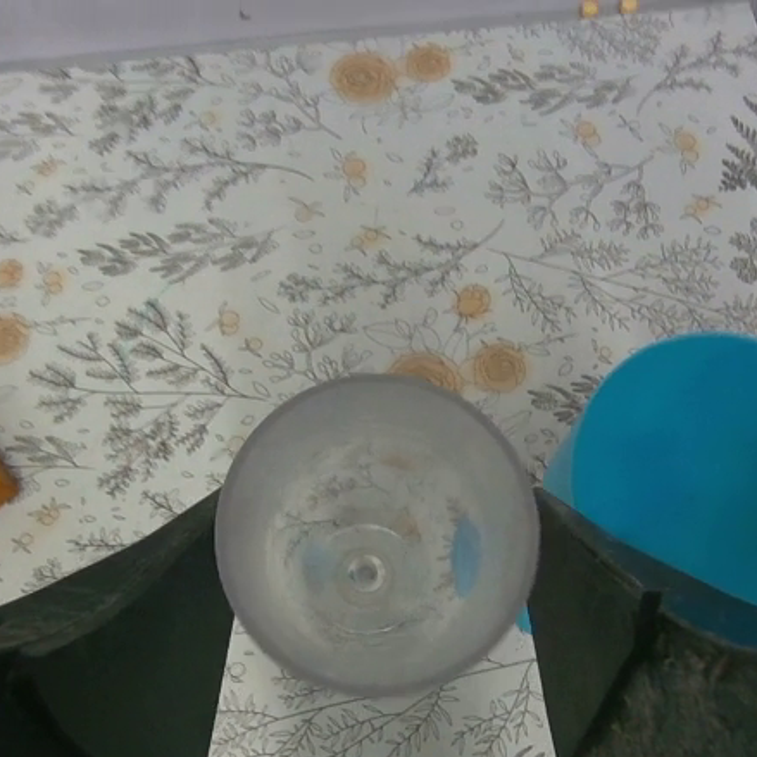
How much more forward travel do the fingers need to be level with the flowery table cloth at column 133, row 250? In inches, please. Use a full sentence.
=> The along-axis distance from the fingertips to the flowery table cloth works out to 8.9 inches.
left or right of the jaws: the flowery table cloth
Use a full sentence.
=> To reach the flowery table cloth, the hand has to go left.
Lateral shift needed to align the end effector with the blue cup? In inches, please. Use a full sentence.
=> Laterally, the blue cup lies away from the gripper tips by 3.9 inches to the right.
